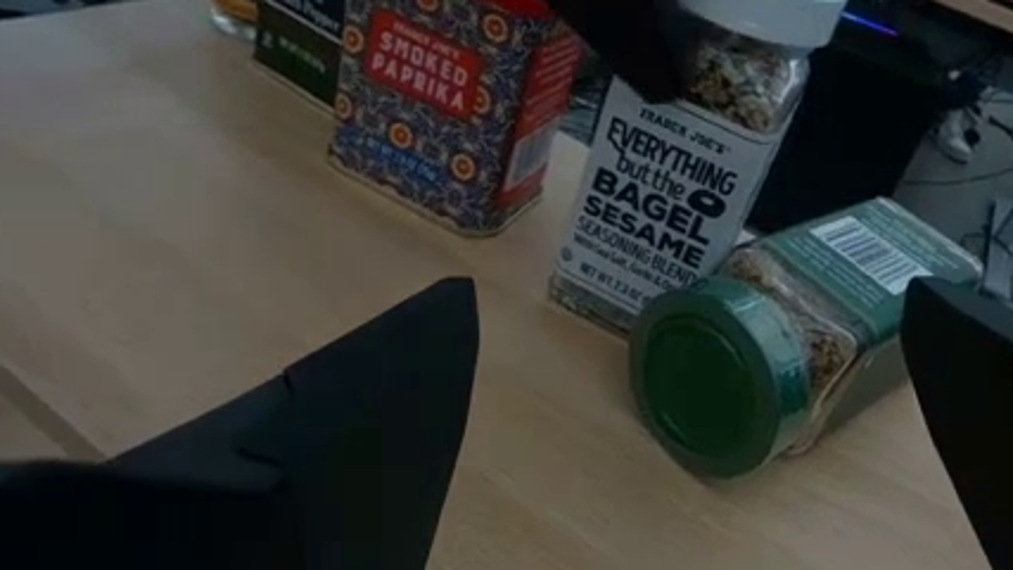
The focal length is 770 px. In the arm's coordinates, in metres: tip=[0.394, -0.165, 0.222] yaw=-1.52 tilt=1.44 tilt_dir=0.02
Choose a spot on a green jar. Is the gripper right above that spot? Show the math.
Green jar: at (786, 336)
Going straight down, the gripper lands: below the picture
Gap right in the picture ≈ 0.040 m
Gap up in the picture ≈ 0.051 m
Picture right, in the arm's axes = (cos(yaw), sin(yaw)) = (cos(-1.52), sin(-1.52)) = (0.051, -0.999)
Picture up, in the arm's axes = (-sin(yaw), cos(yaw)) = (0.999, 0.051)
Move = gap right × picture right + gap up × picture up = 0.040 × (0.051, -0.999) + 0.051 × (0.999, 0.051) = (0.053, -0.037) m
Target = tip + move = (0.394, -0.165) + (0.053, -0.037) = (0.447, -0.202) m
Length of the move = √(0.053² + (-0.037)²) = 0.065 m
Lined up (within 0.02 m)? 0.065 ≥ 0.02, so no
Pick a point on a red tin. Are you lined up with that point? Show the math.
Red tin: at (432, 65)
Going straight down, the gripper lands: below the picture
Gap right in the picture ≈ -0.059 m
Gap up in the picture ≈ 0.125 m
Picture right, in the arm's axes = (cos(yaw), sin(yaw)) = (cos(-1.52), sin(-1.52)) = (0.051, -0.999)
Picture up, in the arm's axes = (-sin(yaw), cos(yaw)) = (0.999, 0.051)
Move = gap right × picture right + gap up × picture up = -0.059 × (0.051, -0.999) + 0.125 × (0.999, 0.051) = (0.122, 0.065) m
Target = tip + move = (0.394, -0.165) + (0.122, 0.065) = (0.516, -0.100) m
Length of the move = √(0.122² + 0.065²) = 0.138 m
Lined up (within 0.02 m)? 0.138 ≥ 0.02, so no
